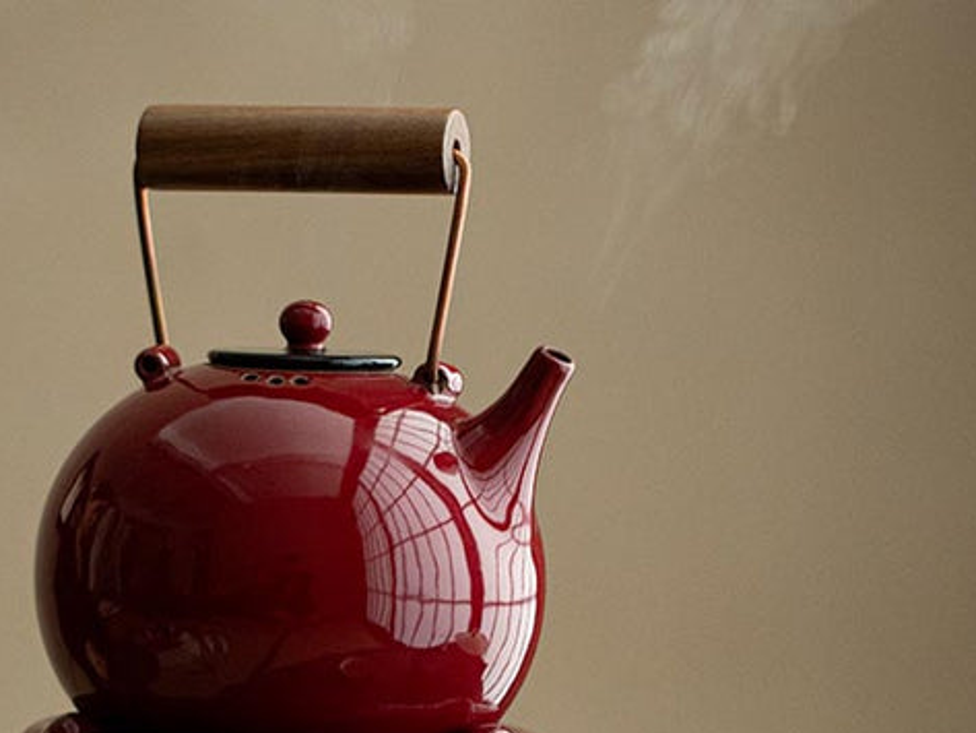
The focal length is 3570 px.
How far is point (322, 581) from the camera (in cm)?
91.4
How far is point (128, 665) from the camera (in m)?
0.929
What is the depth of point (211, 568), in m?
0.914
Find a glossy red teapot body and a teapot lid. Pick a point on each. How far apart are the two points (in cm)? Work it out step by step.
Glossy red teapot body: pixel (298, 550), depth ≈ 91.3 cm
Teapot lid: pixel (306, 347), depth ≈ 97.7 cm
Difference across the image ≈ 5.9 cm
Depth difference = 97.7 - 91.3 = 6.4 cm
Straight-line distance = sqrt(difference across the image^2 + depth difference^2) = sqrt(5.9^2 + 6.4^2) = 8.7 cm
